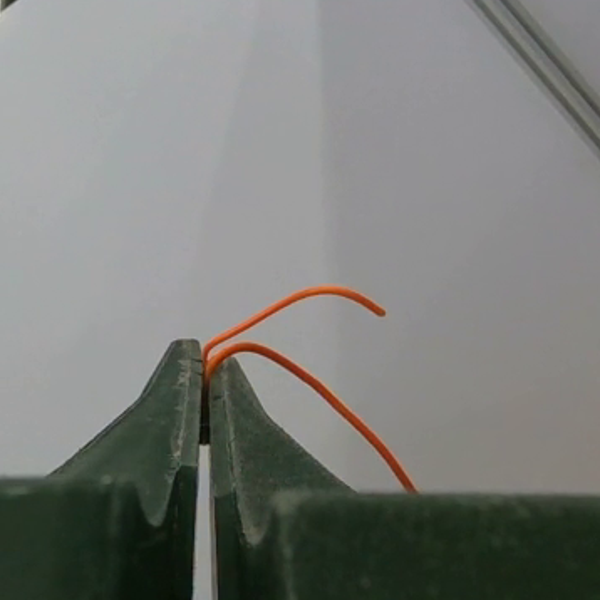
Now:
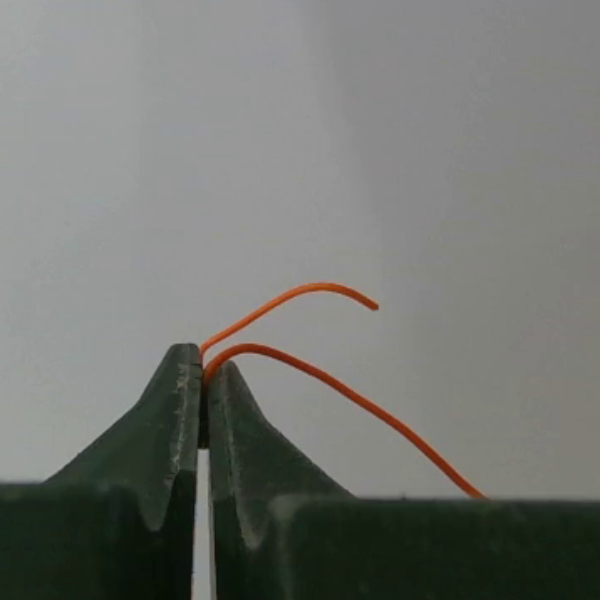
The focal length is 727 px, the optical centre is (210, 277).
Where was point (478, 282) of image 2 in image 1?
[396, 430]
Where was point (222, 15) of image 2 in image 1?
[276, 200]
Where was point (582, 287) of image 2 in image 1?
[458, 452]
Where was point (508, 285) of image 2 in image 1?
[414, 438]
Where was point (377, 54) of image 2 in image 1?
[367, 259]
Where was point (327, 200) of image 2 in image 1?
[314, 346]
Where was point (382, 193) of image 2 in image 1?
[350, 352]
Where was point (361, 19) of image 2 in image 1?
[362, 233]
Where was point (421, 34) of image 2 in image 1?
[395, 255]
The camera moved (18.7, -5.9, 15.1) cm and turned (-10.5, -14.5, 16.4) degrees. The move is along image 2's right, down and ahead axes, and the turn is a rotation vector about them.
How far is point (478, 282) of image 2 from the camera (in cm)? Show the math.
Match in image 1: (396, 430)
Lens distortion: small
With the camera's turn undone = (396, 430) rotated by (10.5, 14.5, -16.4) degrees = (625, 213)
Shift in x = 625 - 478 = 147 px
Pixels from centre = 625 - 210 = 415 px
Depth = (focal length · move right - pixels from centre · move ahead) / shift = (727 · 18.7 - 415 · 15.1) / 147 = (13594.9 - 6266.5) / 147 = 7328.4 / 147 = 49.9 cm
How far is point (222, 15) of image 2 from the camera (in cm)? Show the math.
Match in image 1: (276, 200)
Lens distortion: small
With the camera's turn undone = (276, 200) rotated by (10.5, 14.5, -16.4) degrees = (427, 9)
Shift in x = 427 - 222 = 205 px
Pixels from centre = 427 - 210 = 217 px
Depth = (focal length · move right - pixels from centre · move ahead) / shift = (727 · 18.7 - 217 · 15.1) / 205 = (13594.9 - 3276.7) / 205 = 10318.2 / 205 = 50.3 cm
